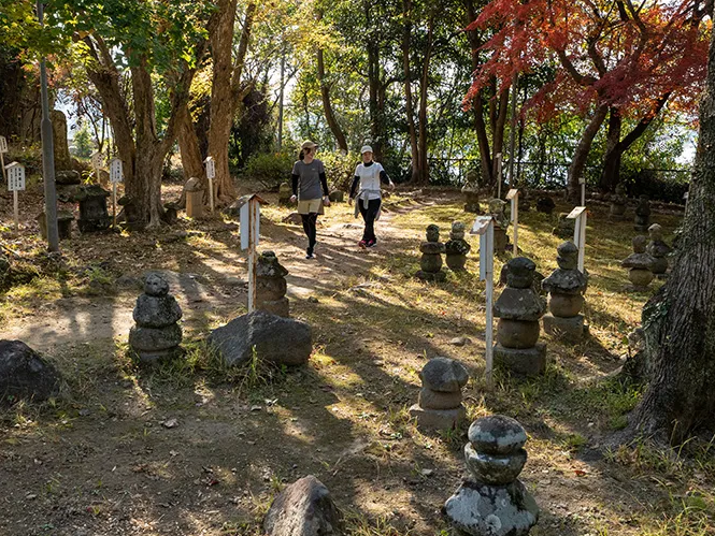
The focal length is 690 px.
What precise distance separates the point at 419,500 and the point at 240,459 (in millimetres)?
1141

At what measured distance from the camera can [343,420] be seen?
4704mm

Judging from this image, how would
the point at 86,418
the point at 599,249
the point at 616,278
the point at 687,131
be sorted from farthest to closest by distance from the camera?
the point at 687,131 > the point at 599,249 > the point at 616,278 > the point at 86,418

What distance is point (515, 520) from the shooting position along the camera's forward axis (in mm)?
2527

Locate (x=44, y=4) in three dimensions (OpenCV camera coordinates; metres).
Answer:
(-3.53, -2.97, 7.62)

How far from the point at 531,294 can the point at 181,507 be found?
121 inches

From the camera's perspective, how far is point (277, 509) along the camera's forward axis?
3279mm

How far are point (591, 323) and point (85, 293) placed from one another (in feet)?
18.3

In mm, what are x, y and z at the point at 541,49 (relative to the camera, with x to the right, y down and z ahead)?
(3548, -4218, 13325)

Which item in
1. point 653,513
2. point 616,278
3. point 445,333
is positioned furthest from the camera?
point 616,278

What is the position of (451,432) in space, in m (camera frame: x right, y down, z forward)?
(0.60, 1.06, 4.43)

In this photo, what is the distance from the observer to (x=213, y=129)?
1552 cm

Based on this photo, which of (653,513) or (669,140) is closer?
(653,513)

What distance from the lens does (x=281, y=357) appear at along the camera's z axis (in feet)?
17.8

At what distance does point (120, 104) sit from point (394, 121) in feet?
42.3

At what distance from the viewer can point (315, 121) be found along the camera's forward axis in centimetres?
3947

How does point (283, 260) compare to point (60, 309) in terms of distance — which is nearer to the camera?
point (60, 309)

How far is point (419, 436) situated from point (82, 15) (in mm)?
5825

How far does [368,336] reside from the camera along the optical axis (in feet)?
21.5

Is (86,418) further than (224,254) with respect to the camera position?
No

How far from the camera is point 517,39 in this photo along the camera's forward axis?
467 inches

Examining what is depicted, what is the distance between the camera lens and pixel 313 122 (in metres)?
40.6

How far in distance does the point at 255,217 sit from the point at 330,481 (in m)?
2.90
